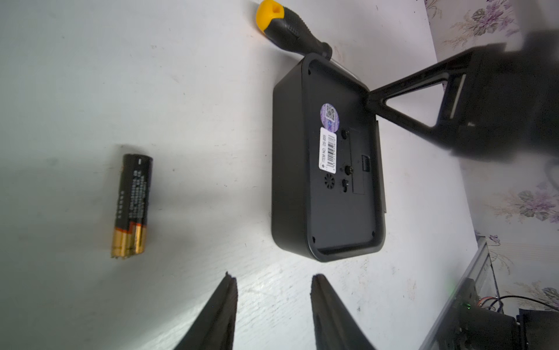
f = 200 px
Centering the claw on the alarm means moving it 39 millimeters to the right and 22 millimeters up.
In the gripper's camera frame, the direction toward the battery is up.
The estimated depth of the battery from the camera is 99 millimeters.
